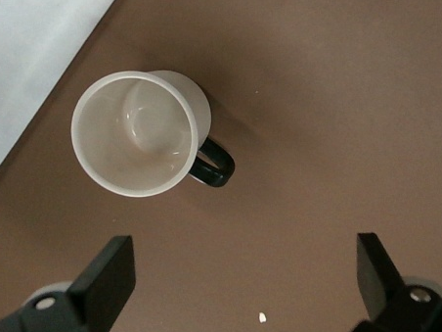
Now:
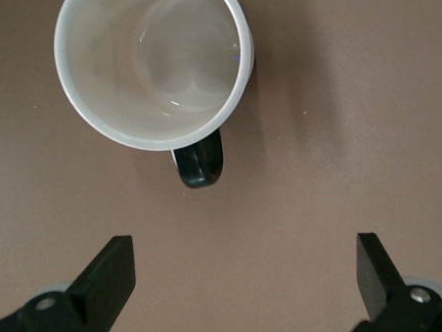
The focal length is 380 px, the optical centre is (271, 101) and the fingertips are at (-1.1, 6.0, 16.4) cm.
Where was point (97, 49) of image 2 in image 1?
[112, 157]
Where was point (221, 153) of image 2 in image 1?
[228, 156]
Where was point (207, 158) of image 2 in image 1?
[220, 165]
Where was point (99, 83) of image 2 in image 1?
[127, 174]
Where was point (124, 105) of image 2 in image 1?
[150, 174]
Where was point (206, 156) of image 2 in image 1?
[217, 165]
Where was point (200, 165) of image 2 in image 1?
[214, 170]
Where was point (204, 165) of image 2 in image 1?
[219, 169]
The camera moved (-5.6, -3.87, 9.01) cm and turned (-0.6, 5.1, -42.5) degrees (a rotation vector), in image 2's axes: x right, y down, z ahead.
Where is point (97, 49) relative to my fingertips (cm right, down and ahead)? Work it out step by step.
Match in image 1: (112, 157)
Lens distortion: small
Corrected for the turn = (112, 157) rotated by (0.6, -5.1, 42.5) degrees = (79, 16)
Shift in y = 16 − 49 = -33 px
Pixels from centre = 16 − 101 = -85 px
Depth = (focal length × move down − pixels from centre × move ahead) / shift = (380 × (-3.87) − (-85) × 9.01) / (-33) = (-1470.6 − (-765.85)) / (-33) = -704.75 / (-33) = 21.4 cm
Right of the camera = (x − centre x) × depth / focal length = (97 − 271) × 21.4 / 380 = -9.8 cm
Down from the camera = (y − centre y) × depth / focal length = (49 − 101) × 21.4 / 380 = -2.9 cm
Offset = (right, down, depth) − fingertips = (-9.8, -2.9, 21.4) − (-1.1, 6.0, 16.4) = (-8.7, -8.9, 5.0) cm
Between the fingers? no
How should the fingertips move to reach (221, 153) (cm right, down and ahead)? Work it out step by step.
Match in image 1: (228, 156)
Lens distortion: small
Corrected for the turn = (228, 156) rotated by (0.6, -5.1, 42.5) degrees = (171, 97)
Shift in y = 97 − 153 = -56 px
Pixels from centre = 97 − 101 = -4 px
Depth = (focal length × move down − pixels from centre × move ahead) / shift = (380 × (-3.87) − (-4) × 9.01) / (-56) = (-1470.6 − (-36.04)) / (-56) = -1434.56 / (-56) = 25.6 cm
Right of the camera = (x − centre x) × depth / focal length = (221 − 271) × 25.6 / 380 = -3.4 cm
Down from the camera = (y − centre y) × depth / focal length = (153 − 101) × 25.6 / 380 = 3.5 cm
Offset = (right, down, depth) − fingertips = (-3.4, 3.5, 25.6) − (-1.1, 6.0, 16.4) = (-2.3, -2.5, 9.2) cm
Between the fingers? no
